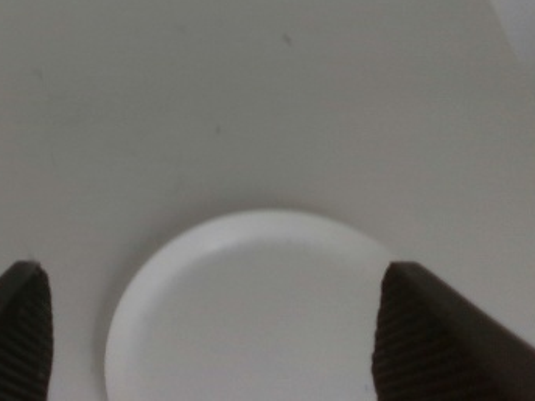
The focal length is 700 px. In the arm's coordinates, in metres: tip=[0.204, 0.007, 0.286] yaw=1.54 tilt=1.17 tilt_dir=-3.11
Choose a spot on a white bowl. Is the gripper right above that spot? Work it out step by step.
White bowl: at (241, 306)
Spot straight below the gripper: below the image
Gap right in the image ≈ -0.007 m
Gap up in the image ≈ 0.160 m
Image right, in the arm's axes = (cos(yaw), sin(yaw)) = (cos(1.54), sin(1.54)) = (0.031, 1.000)
Image up, in the arm's axes = (-sin(yaw), cos(yaw)) = (-1.000, 0.031)
Move = gap right × image right + gap up × image up = -0.007 × (0.031, 1.000) + 0.160 × (-1.000, 0.031) = (-0.160, -0.002) m
Target = tip + move = (0.204, 0.007) + (-0.160, -0.002) = (0.044, 0.005) m
Length of the move = √((-0.160)² + (-0.002)²) = 0.160 m
Lined up (within 0.02 m)? 0.160 ≥ 0.02, so no
